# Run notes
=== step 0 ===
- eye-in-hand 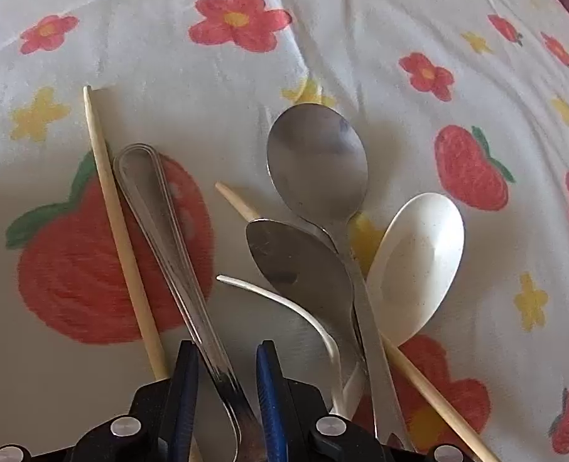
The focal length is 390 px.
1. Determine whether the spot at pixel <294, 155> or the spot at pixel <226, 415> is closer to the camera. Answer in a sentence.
Comparing how far the spot at pixel <294, 155> and the spot at pixel <226, 415> are from the camera, the nearer is the spot at pixel <226, 415>.
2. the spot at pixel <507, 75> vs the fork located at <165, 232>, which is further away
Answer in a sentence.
Out of the spot at pixel <507, 75> and the fork located at <165, 232>, the one further from the camera is the spot at pixel <507, 75>.
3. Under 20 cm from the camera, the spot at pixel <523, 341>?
Yes
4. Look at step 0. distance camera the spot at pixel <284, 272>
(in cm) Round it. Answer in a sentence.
Looking through the camera, the spot at pixel <284, 272> is about 12 cm away.
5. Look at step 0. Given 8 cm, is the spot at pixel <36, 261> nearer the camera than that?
No
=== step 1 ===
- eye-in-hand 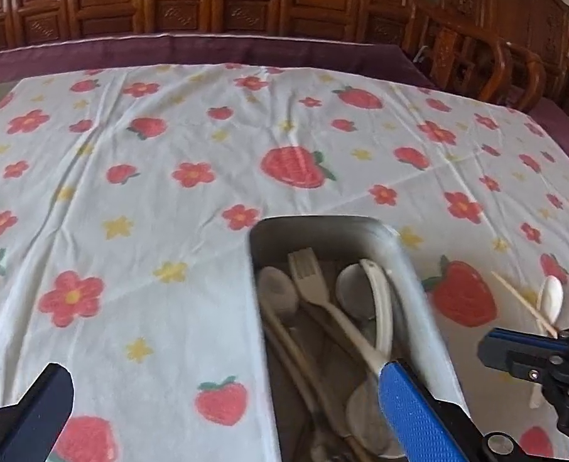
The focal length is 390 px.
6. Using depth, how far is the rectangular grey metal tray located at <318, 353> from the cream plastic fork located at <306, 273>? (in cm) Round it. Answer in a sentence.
A string stretched from the rectangular grey metal tray located at <318, 353> to the cream plastic fork located at <306, 273> would measure 7 cm.
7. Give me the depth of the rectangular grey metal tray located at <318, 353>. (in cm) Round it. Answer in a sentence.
The scene depth at the rectangular grey metal tray located at <318, 353> is 28 cm.
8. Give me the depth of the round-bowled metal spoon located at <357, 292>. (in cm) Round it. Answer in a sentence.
From where the picture was taken, the round-bowled metal spoon located at <357, 292> is about 31 cm away.
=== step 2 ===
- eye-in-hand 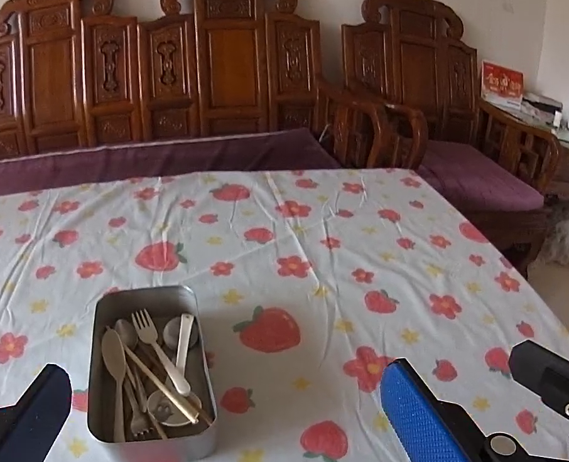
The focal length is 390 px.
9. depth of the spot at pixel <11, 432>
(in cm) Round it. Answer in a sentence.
Relative to the camera, the spot at pixel <11, 432> sits at a depth of 6 cm.
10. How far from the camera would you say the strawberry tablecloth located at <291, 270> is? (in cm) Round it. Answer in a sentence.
The scene depth at the strawberry tablecloth located at <291, 270> is 59 cm.
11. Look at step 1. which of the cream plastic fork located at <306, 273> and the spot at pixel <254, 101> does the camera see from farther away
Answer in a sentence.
When the cream plastic fork located at <306, 273> and the spot at pixel <254, 101> are compared by camera distance, the farther is the spot at pixel <254, 101>.
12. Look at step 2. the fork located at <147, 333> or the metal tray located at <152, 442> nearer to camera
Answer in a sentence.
Looking at the fork located at <147, 333> and the metal tray located at <152, 442>, the camera sits closer to the metal tray.
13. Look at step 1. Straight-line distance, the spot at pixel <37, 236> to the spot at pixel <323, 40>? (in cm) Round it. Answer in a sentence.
The 3D distance between the spot at pixel <37, 236> and the spot at pixel <323, 40> comes to 112 cm.
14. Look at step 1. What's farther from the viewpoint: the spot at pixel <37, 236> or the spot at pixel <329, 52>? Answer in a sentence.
Between the spot at pixel <329, 52> and the spot at pixel <37, 236>, the one that lies farther from the camera is the spot at pixel <329, 52>.
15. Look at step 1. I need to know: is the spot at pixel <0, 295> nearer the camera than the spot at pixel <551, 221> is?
Yes
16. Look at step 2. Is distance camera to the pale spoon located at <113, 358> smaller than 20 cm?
No
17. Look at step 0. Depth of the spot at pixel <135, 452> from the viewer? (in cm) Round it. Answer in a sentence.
From where the picture was taken, the spot at pixel <135, 452> is about 7 cm away.
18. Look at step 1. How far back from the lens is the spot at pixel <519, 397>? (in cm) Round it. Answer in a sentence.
From where the picture was taken, the spot at pixel <519, 397> is about 27 cm away.
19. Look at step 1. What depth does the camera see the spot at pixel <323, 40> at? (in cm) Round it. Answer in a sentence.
The spot at pixel <323, 40> is at a depth of 116 cm.
